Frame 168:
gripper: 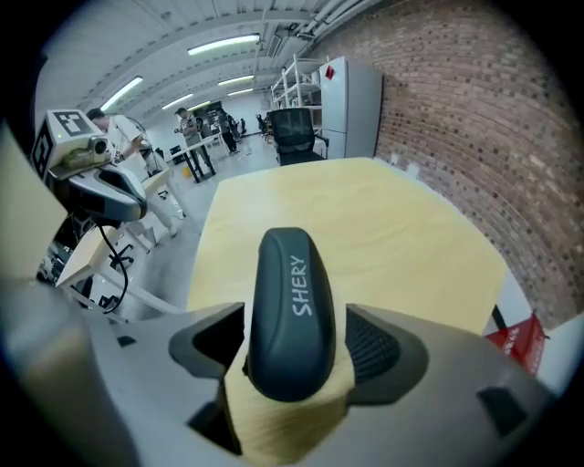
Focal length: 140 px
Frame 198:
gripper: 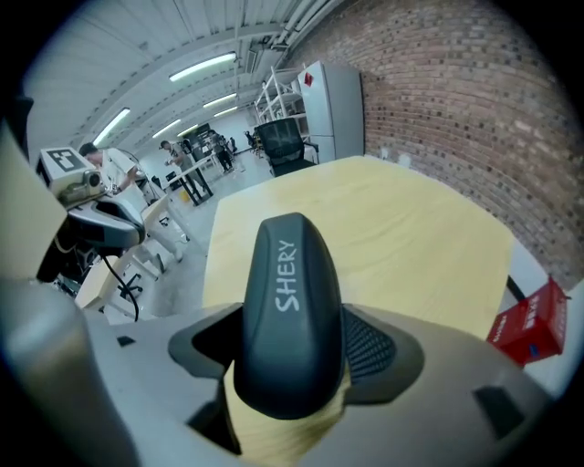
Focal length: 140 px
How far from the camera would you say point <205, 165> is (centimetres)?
489.1 cm
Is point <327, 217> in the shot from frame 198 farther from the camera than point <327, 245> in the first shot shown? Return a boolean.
true
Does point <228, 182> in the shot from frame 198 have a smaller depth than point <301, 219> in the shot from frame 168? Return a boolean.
false
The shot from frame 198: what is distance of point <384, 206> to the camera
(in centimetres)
24.1 cm
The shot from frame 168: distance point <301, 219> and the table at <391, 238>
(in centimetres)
15.6 cm
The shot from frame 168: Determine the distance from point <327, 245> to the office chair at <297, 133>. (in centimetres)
167.6 cm
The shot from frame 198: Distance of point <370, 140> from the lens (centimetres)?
147.3 cm
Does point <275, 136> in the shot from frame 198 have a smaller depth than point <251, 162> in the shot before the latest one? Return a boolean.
true
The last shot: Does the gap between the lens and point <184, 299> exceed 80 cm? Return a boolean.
true
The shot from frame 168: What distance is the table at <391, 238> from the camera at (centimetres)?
19.7 cm
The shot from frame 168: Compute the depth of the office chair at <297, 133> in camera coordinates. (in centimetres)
137.4 cm
